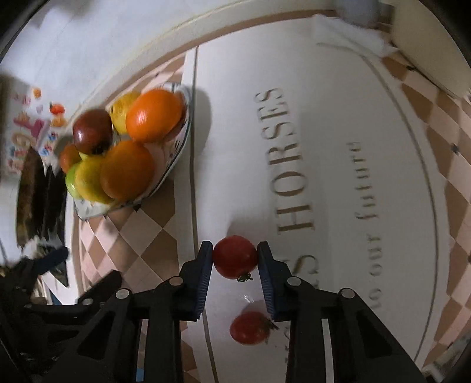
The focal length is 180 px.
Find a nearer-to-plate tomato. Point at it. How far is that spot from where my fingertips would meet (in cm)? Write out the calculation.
Where the fingertips would meet: at (235, 250), depth ≈ 12.9 cm
Nearer-to-plate tomato: at (235, 261), depth ≈ 11.2 cm
Ahead = object depth - fingertip depth = 11.2 - 12.9 = -1.7 cm
Right of the fingertips ≈ -0.1 cm
Down from the fingertips ≈ 0.3 cm
Distance = √(ahead² + right² + down²) = √((-1.7)² + (-0.1)² + 0.3²) = 1.7 cm
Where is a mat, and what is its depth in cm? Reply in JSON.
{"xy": [294, 165], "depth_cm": 14.0}
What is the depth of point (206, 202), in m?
0.16
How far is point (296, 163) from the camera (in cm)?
13.9
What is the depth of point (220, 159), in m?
0.17
